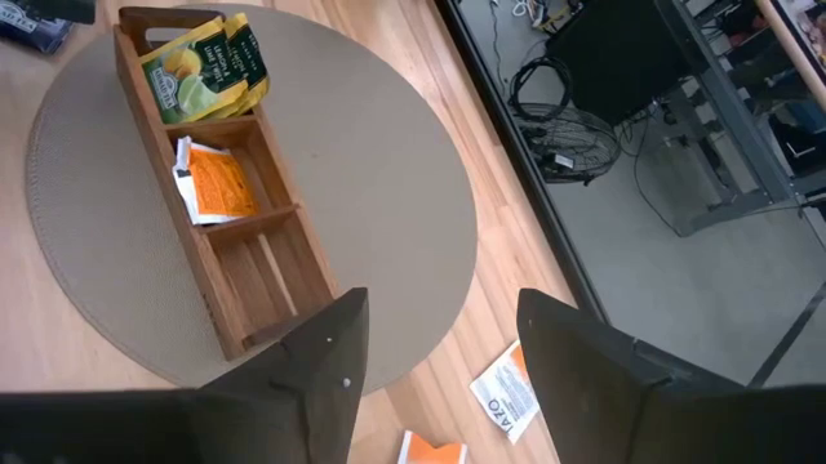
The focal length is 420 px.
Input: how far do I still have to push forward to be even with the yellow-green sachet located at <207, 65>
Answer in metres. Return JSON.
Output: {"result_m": 0.230}
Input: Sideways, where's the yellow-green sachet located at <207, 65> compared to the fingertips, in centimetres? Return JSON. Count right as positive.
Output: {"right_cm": -15.8}
